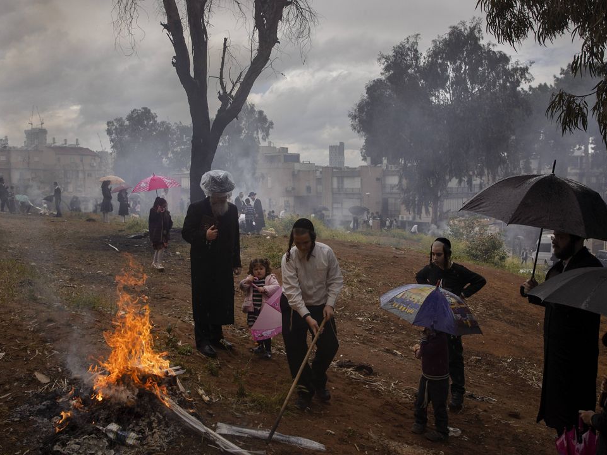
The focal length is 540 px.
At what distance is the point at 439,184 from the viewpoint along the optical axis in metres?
36.3

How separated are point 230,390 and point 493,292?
9.34 m

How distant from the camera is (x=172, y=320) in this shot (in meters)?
7.24

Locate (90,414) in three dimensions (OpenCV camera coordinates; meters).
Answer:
(-1.58, 1.39, 4.13)

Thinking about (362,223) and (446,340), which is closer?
(446,340)

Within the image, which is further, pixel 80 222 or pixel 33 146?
pixel 33 146

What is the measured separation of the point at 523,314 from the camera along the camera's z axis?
11616 millimetres

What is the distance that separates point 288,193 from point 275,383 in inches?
2262

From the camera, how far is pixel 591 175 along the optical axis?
46.7 m

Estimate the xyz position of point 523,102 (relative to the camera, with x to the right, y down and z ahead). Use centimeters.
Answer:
(1412, -801, 3397)

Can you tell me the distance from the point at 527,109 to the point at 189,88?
86.6 feet

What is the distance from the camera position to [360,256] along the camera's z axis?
14.4 m

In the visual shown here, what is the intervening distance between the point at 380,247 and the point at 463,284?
1251 cm

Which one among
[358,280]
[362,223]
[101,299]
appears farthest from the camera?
[362,223]

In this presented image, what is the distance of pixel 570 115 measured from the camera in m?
6.78

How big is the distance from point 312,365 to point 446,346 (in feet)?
4.24

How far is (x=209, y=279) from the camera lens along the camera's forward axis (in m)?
6.00

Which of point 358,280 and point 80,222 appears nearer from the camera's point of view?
point 358,280

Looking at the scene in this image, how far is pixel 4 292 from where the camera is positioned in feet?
23.5

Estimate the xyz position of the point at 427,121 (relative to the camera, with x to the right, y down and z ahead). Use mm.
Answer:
(8115, -6953, 34924)

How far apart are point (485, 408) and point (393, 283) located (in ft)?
20.7

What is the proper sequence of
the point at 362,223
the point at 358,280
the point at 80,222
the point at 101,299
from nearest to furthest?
the point at 101,299, the point at 358,280, the point at 80,222, the point at 362,223

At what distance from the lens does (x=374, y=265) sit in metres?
13.6
